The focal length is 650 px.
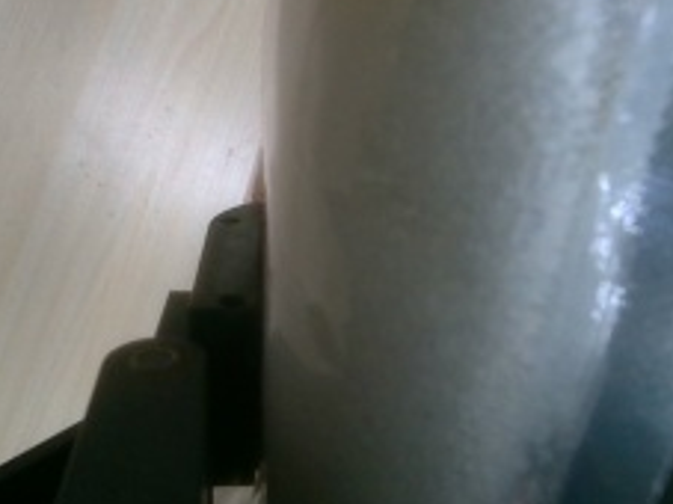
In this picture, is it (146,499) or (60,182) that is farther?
(60,182)

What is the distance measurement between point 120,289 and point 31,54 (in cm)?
13.6

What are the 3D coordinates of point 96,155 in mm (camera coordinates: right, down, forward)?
(-96, -38, 247)

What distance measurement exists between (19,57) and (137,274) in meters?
0.144

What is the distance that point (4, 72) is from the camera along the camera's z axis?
0.187 meters

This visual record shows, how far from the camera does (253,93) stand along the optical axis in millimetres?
365

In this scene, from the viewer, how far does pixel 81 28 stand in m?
0.213

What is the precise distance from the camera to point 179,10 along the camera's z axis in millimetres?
266

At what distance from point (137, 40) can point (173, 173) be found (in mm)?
81

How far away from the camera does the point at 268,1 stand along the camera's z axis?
1.102ft

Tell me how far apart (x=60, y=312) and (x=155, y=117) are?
0.309 feet

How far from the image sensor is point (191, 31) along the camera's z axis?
280mm

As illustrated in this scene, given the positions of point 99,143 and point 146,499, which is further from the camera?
point 99,143

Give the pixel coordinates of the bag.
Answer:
[481,244]

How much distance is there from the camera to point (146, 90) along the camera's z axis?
0.869ft

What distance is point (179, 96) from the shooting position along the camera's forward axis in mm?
291

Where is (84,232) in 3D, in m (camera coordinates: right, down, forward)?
(-0.105, -0.008, 0.259)
